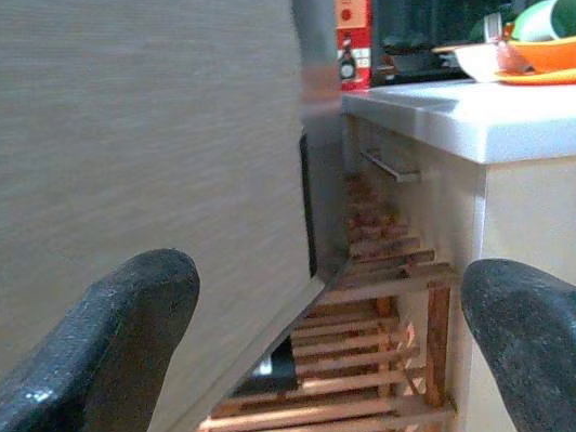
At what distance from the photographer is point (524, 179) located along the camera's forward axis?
401 mm

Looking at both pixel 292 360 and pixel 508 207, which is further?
pixel 292 360

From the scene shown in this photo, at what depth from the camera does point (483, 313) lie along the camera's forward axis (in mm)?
90

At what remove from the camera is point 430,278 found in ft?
1.545

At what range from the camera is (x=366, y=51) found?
928mm

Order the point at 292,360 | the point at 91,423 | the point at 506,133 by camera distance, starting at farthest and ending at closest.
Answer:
1. the point at 292,360
2. the point at 506,133
3. the point at 91,423

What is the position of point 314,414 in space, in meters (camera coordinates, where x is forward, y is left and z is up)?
(0.569, -0.035, -0.260)

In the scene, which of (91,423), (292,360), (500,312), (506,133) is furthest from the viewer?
(292,360)

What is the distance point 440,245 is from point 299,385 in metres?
0.265

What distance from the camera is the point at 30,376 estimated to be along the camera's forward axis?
0.059 m

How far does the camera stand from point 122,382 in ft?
0.227

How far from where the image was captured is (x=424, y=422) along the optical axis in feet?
1.767

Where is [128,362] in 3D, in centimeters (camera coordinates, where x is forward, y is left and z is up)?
(7.0, 2.6, -2.4)

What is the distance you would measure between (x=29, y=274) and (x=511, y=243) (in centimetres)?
41.5

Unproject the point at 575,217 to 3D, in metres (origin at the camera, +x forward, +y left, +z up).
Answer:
(0.421, -0.279, -0.001)

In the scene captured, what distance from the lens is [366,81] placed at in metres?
0.943

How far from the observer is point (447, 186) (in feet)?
1.581

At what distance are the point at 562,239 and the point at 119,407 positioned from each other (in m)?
0.468

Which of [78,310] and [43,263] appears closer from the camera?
[78,310]

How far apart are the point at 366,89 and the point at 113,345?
933 mm

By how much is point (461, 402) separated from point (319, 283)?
0.885 ft

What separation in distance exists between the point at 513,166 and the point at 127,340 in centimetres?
40.4
